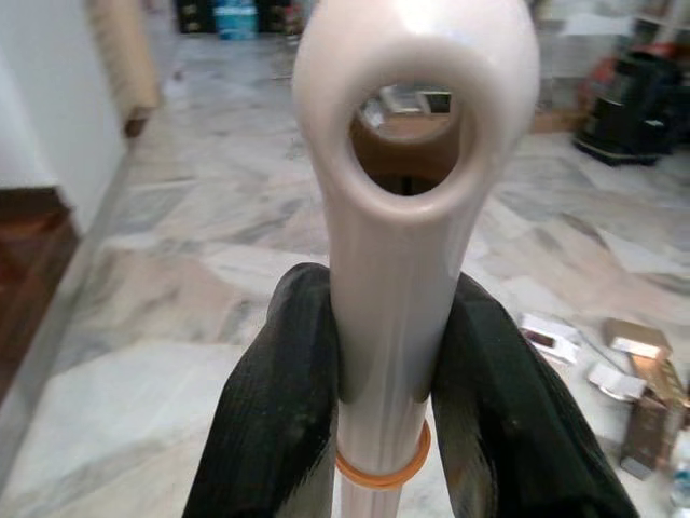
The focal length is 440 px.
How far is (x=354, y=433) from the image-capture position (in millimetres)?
94

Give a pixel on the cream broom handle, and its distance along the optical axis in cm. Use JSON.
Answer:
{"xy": [415, 217], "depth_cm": 5.8}

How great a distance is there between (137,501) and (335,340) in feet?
2.90

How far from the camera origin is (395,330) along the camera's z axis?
2.78 inches

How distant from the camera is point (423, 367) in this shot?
7.9 centimetres

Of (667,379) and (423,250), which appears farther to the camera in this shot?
(667,379)

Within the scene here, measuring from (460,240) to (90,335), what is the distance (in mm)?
1127

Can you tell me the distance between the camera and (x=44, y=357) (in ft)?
2.91

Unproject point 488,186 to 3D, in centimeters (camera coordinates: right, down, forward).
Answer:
(2.0, -1.1, 6.3)

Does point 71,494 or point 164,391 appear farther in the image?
point 164,391

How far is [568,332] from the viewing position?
1042 mm

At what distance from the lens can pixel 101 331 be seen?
999 mm

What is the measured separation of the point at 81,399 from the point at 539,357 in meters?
1.02

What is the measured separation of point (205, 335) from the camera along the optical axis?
1.01m

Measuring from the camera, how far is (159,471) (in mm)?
789

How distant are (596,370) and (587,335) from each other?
4.63 inches

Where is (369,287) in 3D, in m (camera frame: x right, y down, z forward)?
(0.002, 0.004, 0.066)
